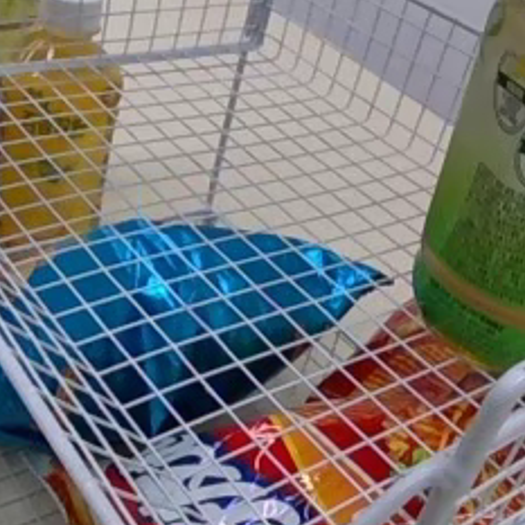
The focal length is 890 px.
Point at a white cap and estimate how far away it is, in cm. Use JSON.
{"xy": [70, 10], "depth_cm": 39.2}
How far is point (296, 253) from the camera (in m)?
0.339
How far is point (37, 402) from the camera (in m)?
0.166
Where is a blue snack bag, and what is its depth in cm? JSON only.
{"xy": [176, 294], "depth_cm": 31.5}
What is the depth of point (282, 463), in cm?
26.6
